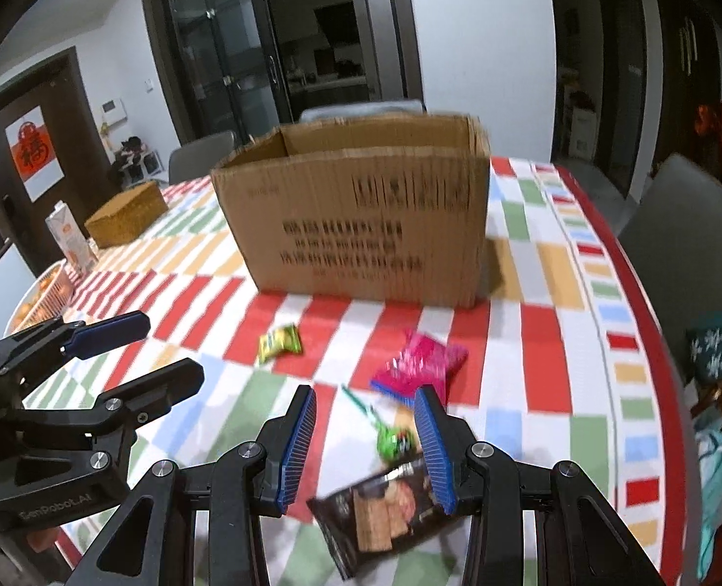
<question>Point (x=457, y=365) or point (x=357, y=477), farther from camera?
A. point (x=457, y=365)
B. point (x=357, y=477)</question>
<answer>A</answer>
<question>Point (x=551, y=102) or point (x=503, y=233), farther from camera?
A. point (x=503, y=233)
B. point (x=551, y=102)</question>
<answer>B</answer>
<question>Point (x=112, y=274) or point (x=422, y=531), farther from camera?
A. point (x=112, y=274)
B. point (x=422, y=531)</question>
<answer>A</answer>
